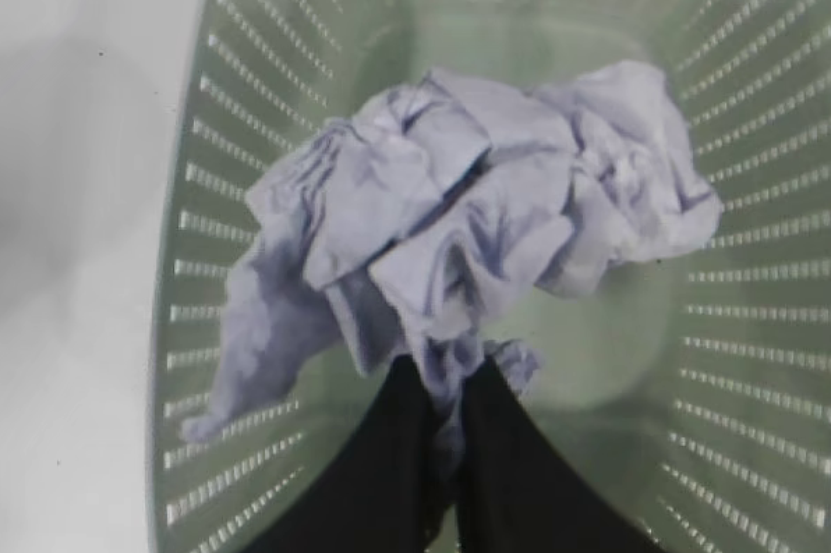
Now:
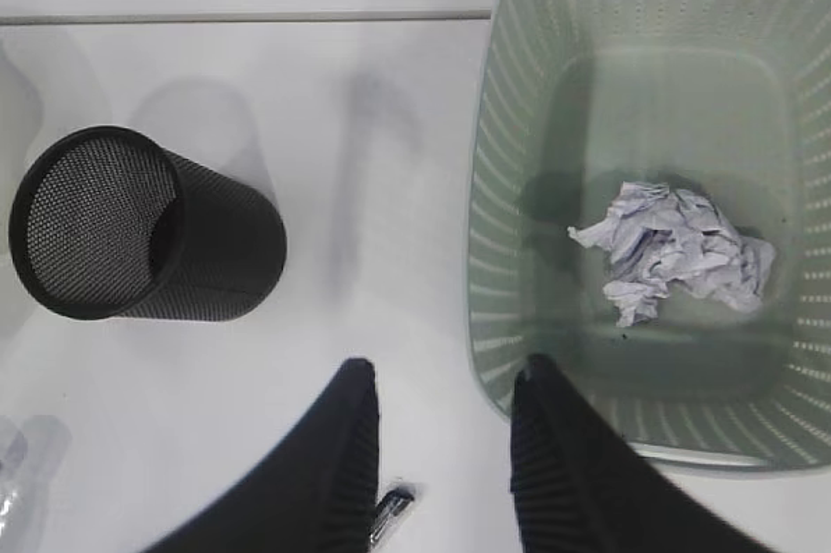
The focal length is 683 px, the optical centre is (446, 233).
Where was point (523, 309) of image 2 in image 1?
[306, 389]
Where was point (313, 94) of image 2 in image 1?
[7, 64]
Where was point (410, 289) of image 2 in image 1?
[150, 357]
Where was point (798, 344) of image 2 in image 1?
[675, 438]
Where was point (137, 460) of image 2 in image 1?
out of view
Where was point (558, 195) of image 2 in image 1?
hidden
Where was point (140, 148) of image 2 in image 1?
out of view
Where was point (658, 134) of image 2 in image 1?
hidden
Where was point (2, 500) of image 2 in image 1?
out of view
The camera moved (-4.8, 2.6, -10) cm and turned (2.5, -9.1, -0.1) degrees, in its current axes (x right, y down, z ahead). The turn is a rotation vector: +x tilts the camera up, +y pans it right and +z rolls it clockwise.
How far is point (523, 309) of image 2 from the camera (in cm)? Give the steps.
In image 1: (306, 389)
Lens distortion: small
Corrected for the turn = (306, 389) rotated by (-2.5, 9.1, 0.1) degrees = (415, 417)
Disparity in x = 415 − 523 = -108 px
Pixels from centre = 415 − 446 = -31 px
Depth = (focal length × move right − pixels from centre × move ahead) ÷ disparity = (683 × (-4.8) − (-31) × (-10)) ÷ (-108) = (-3278.4 − 310) ÷ (-108) = -3588.4 ÷ (-108) = 33.2 cm
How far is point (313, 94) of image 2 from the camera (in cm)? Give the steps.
In image 1: (7, 64)
Lens distortion: small
Corrected for the turn = (7, 64) rotated by (-2.5, 9.1, 0.1) degrees = (151, 107)
Disparity in x = 151 − 313 = -162 px
Pixels from centre = 151 − 446 = -295 px
Depth = (focal length × move right − pixels from centre × move ahead) ÷ disparity = (683 × (-4.8) − (-295) × (-10)) ÷ (-162) = (-3278.4 − 2950) ÷ (-162) = -6228.4 ÷ (-162) = 38.4 cm
